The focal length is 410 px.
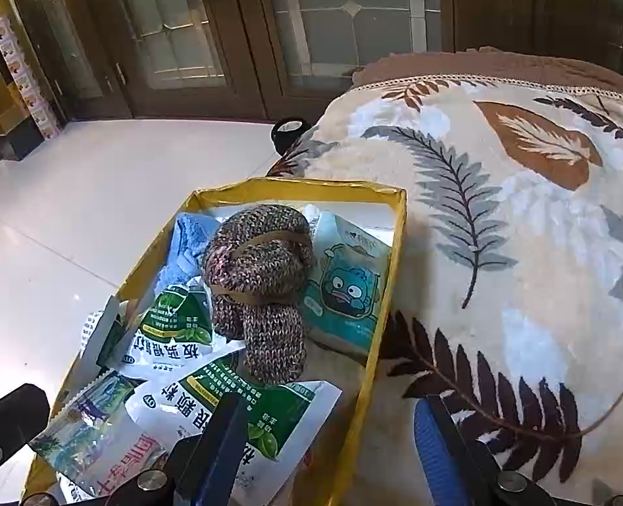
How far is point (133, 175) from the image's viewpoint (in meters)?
1.387

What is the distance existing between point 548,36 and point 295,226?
93.1 cm

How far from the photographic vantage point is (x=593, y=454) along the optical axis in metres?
0.169

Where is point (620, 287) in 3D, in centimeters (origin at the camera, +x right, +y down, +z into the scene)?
(22.5, 1.7, 23.4)

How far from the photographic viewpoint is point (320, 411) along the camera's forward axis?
0.505 feet

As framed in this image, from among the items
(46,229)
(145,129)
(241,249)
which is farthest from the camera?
(145,129)

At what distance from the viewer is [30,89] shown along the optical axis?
5.990 ft

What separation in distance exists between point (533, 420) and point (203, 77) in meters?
1.587

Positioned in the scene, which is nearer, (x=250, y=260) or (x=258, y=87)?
(x=250, y=260)

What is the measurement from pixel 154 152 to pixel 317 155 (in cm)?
127.5

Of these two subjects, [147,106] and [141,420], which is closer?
[141,420]

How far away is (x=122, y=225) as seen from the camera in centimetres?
116.7

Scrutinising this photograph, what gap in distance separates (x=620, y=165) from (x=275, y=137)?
3.027 ft

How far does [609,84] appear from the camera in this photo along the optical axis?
0.402 meters

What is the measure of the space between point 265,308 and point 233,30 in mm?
1325

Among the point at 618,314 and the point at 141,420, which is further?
the point at 618,314

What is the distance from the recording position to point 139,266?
0.290 metres

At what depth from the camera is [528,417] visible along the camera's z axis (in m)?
0.195

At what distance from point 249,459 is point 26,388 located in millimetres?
92

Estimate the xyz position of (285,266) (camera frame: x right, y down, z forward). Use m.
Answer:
(-0.011, 0.006, 0.177)

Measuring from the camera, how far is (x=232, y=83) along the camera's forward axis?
1.399m

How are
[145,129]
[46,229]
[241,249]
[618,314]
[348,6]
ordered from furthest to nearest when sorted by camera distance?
[145,129] > [46,229] > [348,6] > [618,314] > [241,249]

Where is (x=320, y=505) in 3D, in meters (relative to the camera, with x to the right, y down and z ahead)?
(0.003, 0.107, 0.150)
